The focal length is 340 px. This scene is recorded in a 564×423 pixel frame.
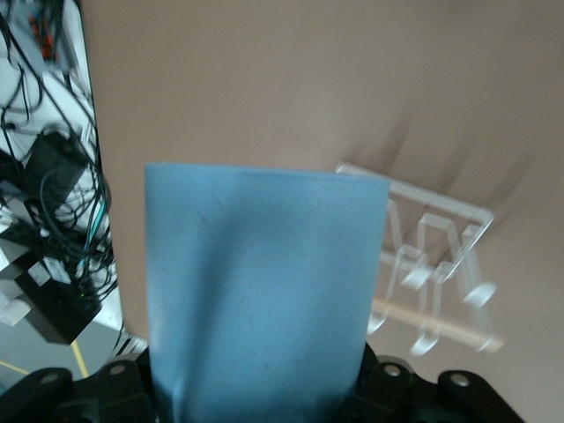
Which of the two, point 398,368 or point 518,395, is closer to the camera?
point 398,368

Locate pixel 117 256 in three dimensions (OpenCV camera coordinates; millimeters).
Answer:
(-381, 95, 774)

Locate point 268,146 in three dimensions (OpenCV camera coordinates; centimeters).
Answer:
(-2.5, -10.3, 51.7)

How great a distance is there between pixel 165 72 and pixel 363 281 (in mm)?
487

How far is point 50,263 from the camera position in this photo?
79.1cm

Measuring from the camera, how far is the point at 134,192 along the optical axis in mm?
645

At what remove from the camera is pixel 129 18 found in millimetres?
460

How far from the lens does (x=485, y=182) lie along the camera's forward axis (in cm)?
46.1

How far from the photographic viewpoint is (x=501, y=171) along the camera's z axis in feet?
1.47

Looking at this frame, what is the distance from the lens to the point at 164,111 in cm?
52.9

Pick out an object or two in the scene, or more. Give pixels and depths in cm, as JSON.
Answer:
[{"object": "cup holder", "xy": [440, 256], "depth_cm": 54.3}]

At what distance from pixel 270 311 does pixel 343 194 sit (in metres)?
0.04

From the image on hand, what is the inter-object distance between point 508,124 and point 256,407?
45.2 centimetres

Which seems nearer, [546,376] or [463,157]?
[463,157]

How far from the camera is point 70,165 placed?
62.6 cm

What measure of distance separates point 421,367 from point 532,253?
1.173ft

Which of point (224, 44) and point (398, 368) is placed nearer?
point (398, 368)

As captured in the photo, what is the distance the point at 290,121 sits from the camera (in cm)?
48.4
